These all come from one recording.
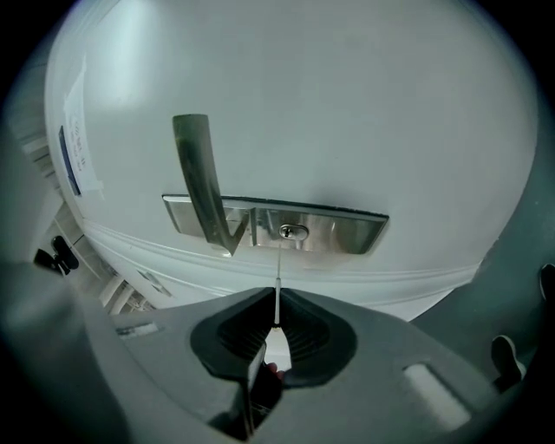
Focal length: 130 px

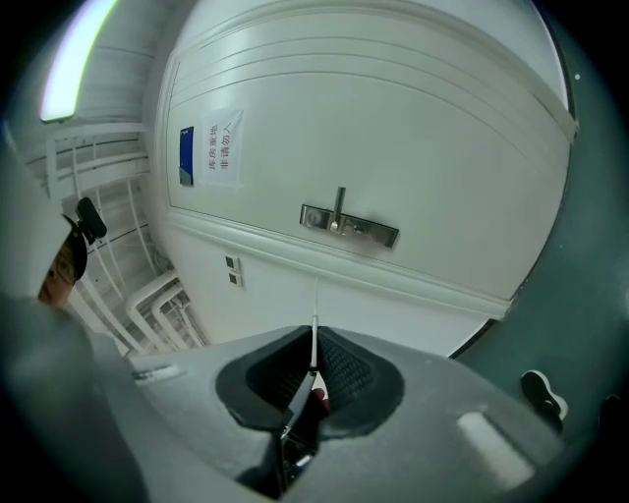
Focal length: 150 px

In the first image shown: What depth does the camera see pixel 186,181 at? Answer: 0.077 meters
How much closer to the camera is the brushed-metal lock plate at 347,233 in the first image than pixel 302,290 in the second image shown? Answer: 0.493 meters
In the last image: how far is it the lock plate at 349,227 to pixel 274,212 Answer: 0.273 meters
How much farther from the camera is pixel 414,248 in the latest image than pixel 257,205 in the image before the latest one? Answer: 0.300 meters
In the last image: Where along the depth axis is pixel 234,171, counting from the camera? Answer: 0.490 meters
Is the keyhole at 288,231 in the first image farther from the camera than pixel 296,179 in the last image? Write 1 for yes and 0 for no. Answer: 0
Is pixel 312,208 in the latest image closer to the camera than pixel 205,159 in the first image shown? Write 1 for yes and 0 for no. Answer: 0
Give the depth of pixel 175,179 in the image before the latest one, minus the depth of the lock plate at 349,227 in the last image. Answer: -0.326 meters
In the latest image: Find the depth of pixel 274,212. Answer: 0.528 meters
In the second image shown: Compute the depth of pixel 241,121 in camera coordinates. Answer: 0.396 meters
